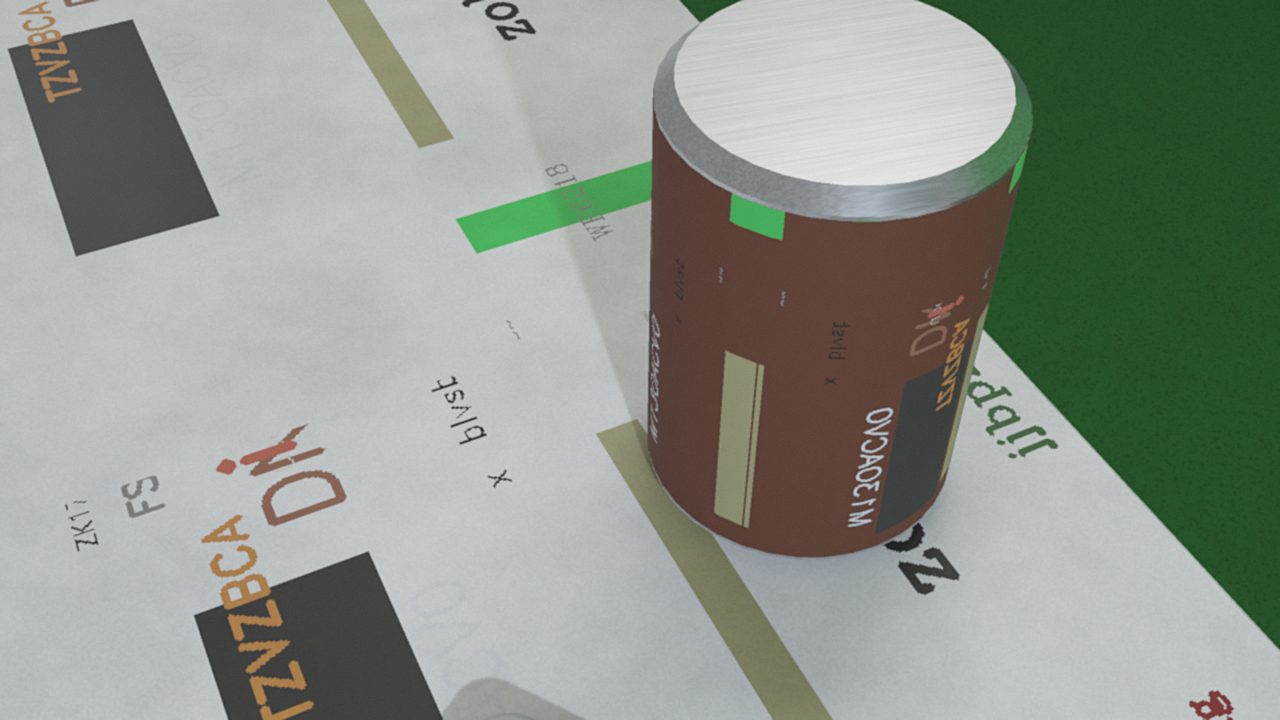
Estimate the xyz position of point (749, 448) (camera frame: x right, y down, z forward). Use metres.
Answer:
(0.023, 0.019, 0.312)

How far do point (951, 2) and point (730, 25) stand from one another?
1969 millimetres

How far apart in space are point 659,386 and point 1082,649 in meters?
0.110

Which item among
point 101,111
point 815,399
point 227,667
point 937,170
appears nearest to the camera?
point 937,170

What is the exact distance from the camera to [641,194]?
0.432 metres

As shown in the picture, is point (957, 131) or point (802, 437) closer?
point (957, 131)

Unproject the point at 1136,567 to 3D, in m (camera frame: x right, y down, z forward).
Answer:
(0.115, 0.048, 0.339)

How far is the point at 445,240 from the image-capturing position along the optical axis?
417mm

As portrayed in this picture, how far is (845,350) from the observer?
0.286 m

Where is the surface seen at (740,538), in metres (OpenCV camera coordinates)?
(0.023, 0.041, 0.335)

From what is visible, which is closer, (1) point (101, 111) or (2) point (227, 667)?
(2) point (227, 667)

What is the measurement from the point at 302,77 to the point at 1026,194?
1.507 meters

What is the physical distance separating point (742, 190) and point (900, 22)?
0.061 meters

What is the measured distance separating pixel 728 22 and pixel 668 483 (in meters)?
0.109

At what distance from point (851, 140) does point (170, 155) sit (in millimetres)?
251

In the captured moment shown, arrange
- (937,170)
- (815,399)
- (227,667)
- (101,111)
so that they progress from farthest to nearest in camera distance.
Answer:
(101,111), (227,667), (815,399), (937,170)

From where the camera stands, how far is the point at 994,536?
34.5cm

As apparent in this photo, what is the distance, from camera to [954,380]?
31.0 cm

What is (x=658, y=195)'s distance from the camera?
11.53 inches

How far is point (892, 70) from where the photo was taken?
0.287 metres

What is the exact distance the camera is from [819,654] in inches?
12.67

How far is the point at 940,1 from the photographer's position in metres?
2.162
